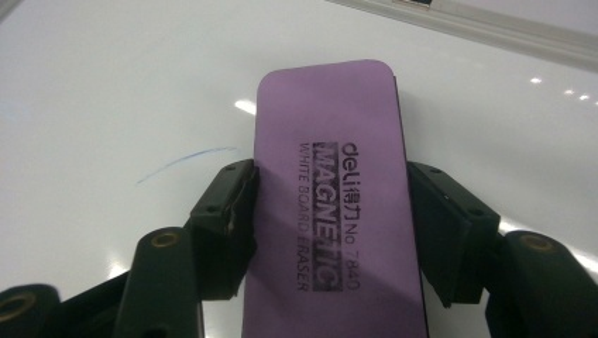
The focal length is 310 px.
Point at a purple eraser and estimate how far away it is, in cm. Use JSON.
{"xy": [333, 283], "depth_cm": 7.9}
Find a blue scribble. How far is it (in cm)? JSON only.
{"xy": [229, 148], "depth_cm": 14.0}
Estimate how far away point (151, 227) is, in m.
0.132
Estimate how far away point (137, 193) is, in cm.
14.0
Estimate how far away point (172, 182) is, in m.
0.139
